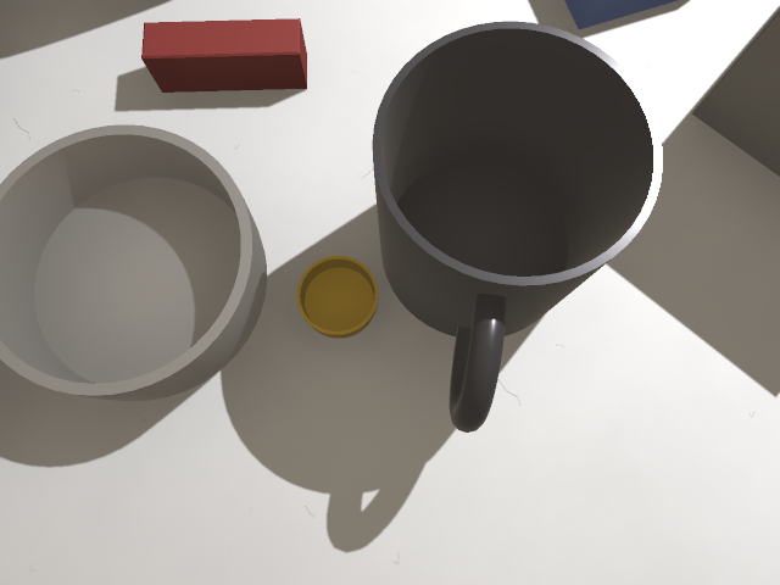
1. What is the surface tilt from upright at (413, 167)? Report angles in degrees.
1
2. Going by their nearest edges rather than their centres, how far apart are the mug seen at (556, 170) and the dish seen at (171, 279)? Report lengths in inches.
1.8
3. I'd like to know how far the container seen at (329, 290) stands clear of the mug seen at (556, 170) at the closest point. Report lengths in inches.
0.2
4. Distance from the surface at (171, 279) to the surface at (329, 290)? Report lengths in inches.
2.6
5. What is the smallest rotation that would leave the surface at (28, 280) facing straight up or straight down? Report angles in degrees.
85
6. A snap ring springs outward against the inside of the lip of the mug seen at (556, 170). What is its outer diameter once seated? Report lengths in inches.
3.1
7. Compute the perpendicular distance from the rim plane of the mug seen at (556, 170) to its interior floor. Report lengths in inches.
3.4
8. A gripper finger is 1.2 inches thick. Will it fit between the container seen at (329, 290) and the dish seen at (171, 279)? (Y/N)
N
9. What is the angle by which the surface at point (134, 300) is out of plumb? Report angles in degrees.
90
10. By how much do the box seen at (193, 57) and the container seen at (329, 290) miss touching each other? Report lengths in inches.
3.4
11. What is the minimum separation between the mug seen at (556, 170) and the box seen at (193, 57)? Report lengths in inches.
2.6
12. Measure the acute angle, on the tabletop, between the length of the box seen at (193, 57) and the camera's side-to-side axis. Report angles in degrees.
2
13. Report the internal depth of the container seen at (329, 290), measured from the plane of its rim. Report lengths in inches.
0.4
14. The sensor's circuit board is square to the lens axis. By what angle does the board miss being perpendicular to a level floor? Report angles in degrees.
75
